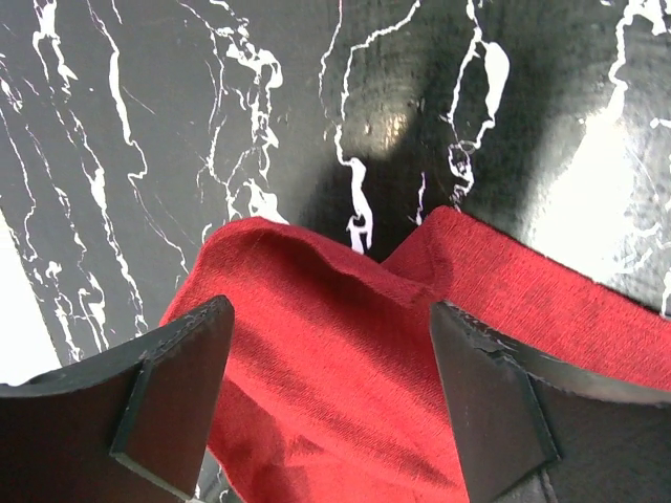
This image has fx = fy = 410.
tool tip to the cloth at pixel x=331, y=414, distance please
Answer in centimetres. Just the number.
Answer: 7.4
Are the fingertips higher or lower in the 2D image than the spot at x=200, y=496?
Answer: higher
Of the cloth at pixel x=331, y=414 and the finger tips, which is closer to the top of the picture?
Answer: the finger tips
